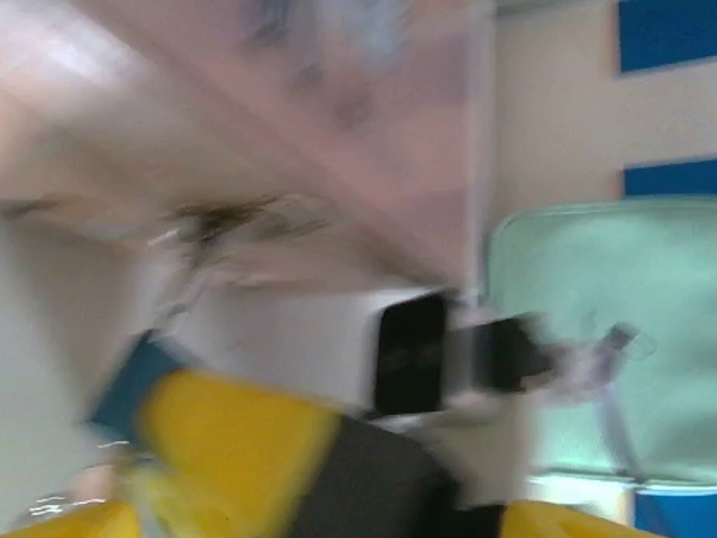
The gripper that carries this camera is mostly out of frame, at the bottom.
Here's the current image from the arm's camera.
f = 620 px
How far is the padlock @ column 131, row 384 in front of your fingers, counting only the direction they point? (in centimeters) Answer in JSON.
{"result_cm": 4.2}

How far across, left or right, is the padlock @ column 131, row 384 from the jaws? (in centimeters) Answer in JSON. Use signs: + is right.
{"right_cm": -4.0}

